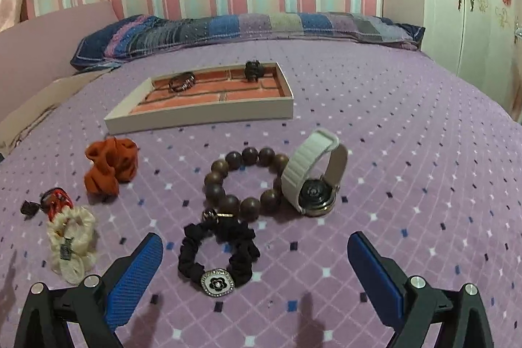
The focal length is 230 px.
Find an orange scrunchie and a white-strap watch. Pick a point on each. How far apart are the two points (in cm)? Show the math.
Orange scrunchie: at (114, 157), depth ≈ 21.6 cm
White-strap watch: at (312, 197), depth ≈ 20.3 cm
Offset in the image plane ≈ 21.2 cm
Depth offset = 21.6 - 20.3 = 1.3 cm
Straight-line distance = √(offset in the image plane² + depth offset²) = √(21.2² + 1.3²) = 21.2 cm
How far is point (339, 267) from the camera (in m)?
0.156
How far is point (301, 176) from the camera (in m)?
0.171
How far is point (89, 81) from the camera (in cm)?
78.8
